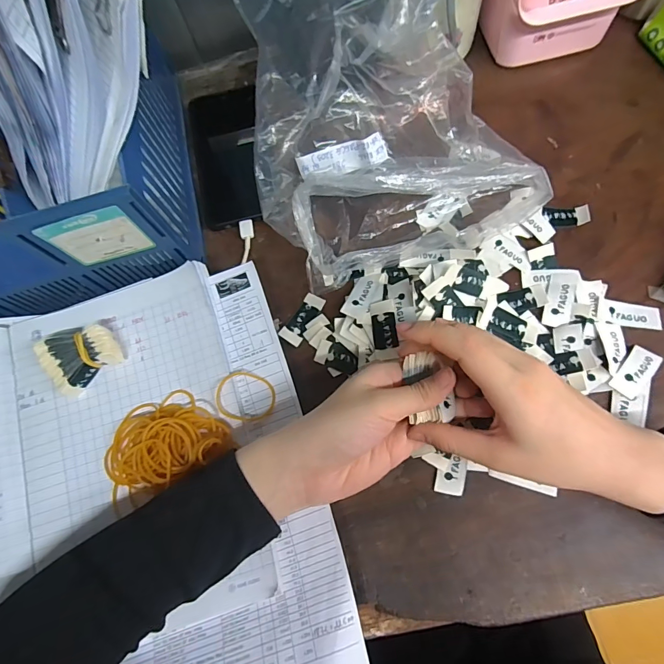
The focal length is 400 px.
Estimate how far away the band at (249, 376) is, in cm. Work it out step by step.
Edge pixels: (214, 398), (276, 398)
Real size: about 4.7 cm
Size in the image = 276 - 214 = 62 px
Distance from the camera = focal length * real size / size in the image = 400 * 4.7 / 62 = 30.3 cm
